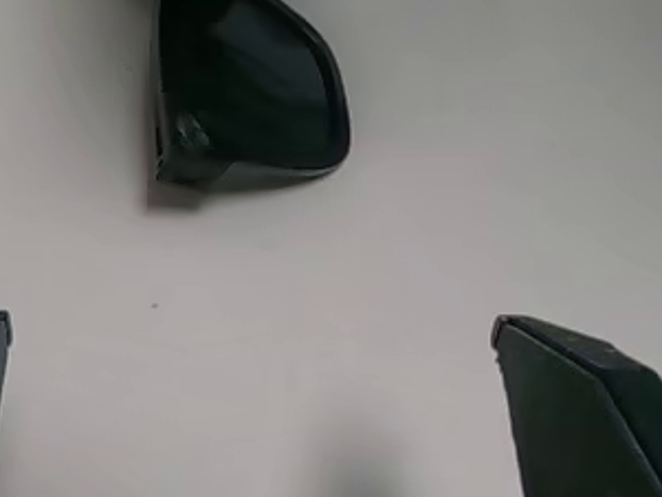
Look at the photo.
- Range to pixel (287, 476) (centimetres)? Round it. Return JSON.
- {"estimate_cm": 16}
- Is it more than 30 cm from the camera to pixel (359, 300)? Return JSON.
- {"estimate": false}
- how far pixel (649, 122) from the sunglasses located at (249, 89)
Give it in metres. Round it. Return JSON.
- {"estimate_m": 0.10}
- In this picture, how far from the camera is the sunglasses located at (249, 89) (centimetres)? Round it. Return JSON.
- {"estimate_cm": 20}
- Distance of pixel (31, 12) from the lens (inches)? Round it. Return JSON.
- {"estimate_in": 9}
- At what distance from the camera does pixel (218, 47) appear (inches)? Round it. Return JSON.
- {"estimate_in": 8}
